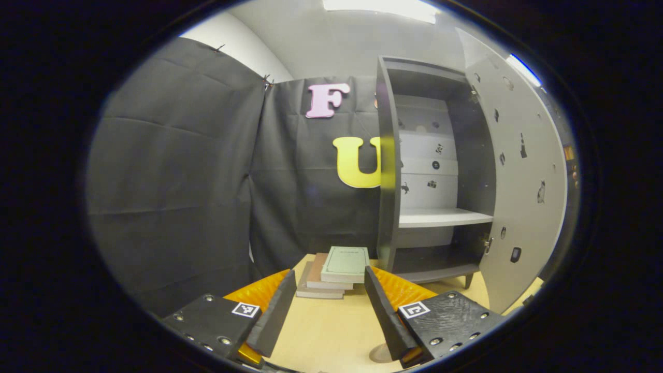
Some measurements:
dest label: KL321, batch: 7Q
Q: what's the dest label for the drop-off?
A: KL321
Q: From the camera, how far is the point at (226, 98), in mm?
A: About 691 mm
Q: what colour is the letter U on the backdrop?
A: The letter U is yellow.
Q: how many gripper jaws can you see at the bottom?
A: Two jaws
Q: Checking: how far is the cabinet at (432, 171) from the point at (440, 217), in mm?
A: About 330 mm
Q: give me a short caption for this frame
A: A gripper faces a small stack of books beside an open cabinet, with letters on a black backdrop.
